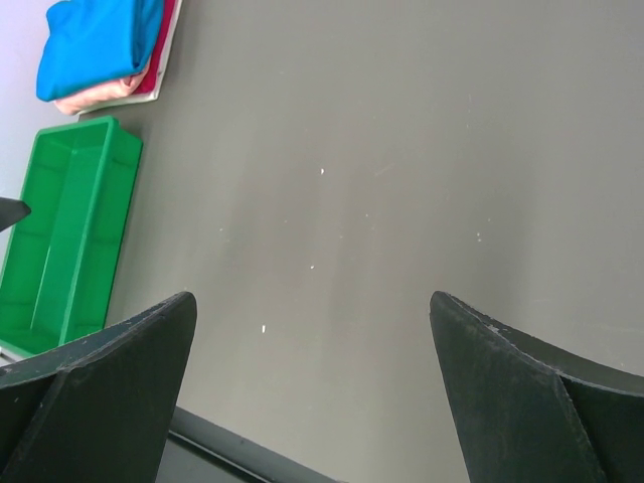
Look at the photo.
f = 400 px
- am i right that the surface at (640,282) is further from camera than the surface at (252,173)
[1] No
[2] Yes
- 1
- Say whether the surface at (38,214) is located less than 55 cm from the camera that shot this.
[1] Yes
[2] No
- 2
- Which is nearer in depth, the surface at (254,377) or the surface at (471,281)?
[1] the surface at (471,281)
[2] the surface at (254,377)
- 1
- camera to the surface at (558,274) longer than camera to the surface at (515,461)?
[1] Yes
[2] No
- 1
